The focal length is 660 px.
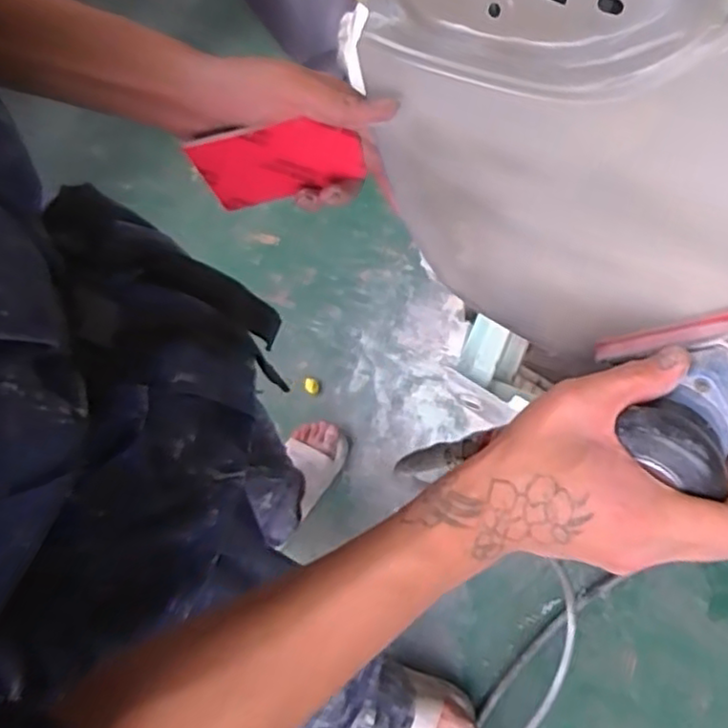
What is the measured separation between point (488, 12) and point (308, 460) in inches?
41.17

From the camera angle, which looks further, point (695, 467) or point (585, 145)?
point (585, 145)

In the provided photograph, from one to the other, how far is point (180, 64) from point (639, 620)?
117.4 cm

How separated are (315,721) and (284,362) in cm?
81.4

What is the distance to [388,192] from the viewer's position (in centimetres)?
43.0

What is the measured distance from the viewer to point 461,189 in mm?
387

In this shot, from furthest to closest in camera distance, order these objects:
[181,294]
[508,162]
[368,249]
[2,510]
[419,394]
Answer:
[368,249] > [419,394] > [181,294] > [508,162] > [2,510]

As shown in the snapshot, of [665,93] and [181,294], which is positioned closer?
[665,93]

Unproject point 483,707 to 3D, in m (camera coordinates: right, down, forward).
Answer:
(0.217, 0.572, 1.168)

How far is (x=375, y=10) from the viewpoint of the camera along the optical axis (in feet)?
1.299

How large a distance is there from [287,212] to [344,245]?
161 millimetres

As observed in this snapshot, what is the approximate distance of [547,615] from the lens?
118.4 cm

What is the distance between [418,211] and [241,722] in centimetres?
28.4

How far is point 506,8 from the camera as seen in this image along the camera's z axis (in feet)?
1.188

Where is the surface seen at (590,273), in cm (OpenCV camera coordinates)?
(13.2, -5.3, 35.8)

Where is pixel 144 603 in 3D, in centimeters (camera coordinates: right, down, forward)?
(-12.7, 14.2, 45.3)

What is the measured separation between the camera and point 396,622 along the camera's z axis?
1.095 ft

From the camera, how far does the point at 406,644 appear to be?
1.253 meters

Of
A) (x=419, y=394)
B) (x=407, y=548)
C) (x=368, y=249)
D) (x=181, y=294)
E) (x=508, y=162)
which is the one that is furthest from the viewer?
(x=368, y=249)

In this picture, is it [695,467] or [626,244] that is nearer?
[695,467]

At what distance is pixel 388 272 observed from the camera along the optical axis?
1507 mm

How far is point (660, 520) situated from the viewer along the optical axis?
288 mm

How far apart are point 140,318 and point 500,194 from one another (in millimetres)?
259
